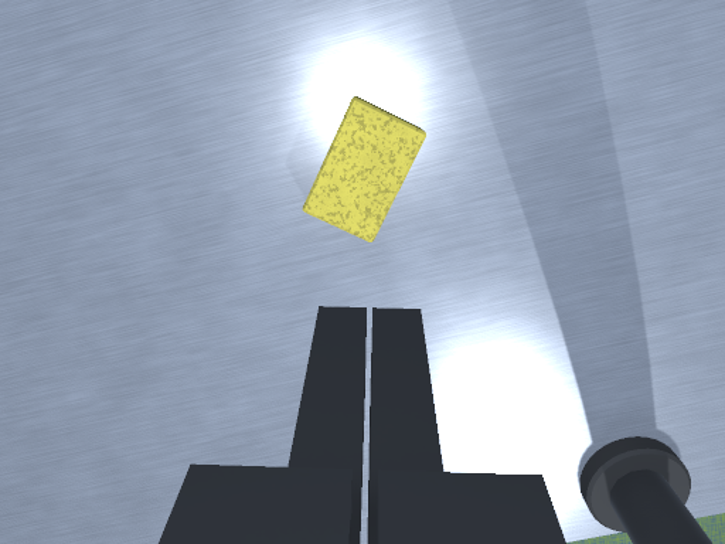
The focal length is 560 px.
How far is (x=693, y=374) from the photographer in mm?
473

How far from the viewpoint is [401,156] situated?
38.4 cm

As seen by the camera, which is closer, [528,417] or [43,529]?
[528,417]

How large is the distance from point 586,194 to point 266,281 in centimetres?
25.5

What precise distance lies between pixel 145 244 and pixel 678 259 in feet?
1.37

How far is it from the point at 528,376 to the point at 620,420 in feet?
0.31

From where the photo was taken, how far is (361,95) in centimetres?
40.1

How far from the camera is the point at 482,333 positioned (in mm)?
461

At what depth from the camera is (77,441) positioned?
0.50 meters

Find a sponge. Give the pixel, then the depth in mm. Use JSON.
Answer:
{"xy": [364, 169], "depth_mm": 387}

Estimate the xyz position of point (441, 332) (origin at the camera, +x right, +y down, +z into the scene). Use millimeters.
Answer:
(64, 49, 461)

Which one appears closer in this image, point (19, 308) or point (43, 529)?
point (19, 308)

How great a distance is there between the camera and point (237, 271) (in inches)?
17.53

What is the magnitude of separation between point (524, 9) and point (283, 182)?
0.21m

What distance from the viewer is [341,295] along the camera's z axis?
1.481ft

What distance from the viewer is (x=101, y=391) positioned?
48.2 centimetres

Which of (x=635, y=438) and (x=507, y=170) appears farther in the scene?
(x=635, y=438)

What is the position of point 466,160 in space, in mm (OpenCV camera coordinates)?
(77, -82, 416)
